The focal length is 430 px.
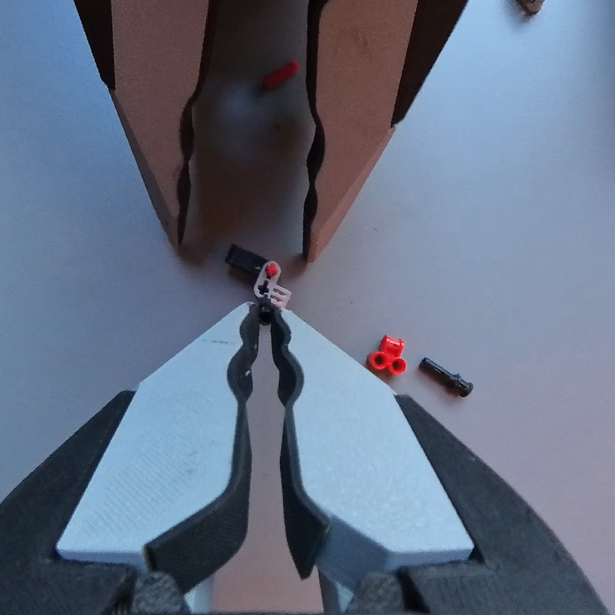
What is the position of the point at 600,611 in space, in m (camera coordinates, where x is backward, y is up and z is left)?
(-0.057, -0.041, -0.038)

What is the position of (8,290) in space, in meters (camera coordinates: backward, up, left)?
(-0.176, 0.007, 0.132)

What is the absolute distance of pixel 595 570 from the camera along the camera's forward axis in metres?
0.207

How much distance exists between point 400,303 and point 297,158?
0.255ft

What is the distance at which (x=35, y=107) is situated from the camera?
0.181 meters

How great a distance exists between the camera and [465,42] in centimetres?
20.5

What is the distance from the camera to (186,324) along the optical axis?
186mm

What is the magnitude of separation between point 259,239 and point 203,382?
4.19 inches

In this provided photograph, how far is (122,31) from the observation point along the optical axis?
0.119 meters

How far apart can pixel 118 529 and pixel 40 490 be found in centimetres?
1.7

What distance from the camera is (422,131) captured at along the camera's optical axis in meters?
0.202

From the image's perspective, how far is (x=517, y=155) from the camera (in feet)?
0.678

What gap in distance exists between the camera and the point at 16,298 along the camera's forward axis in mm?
177

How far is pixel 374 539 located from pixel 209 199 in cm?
15.9

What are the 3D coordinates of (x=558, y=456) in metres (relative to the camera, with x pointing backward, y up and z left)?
(-0.206, -0.071, -0.114)

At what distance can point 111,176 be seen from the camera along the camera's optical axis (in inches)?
7.24
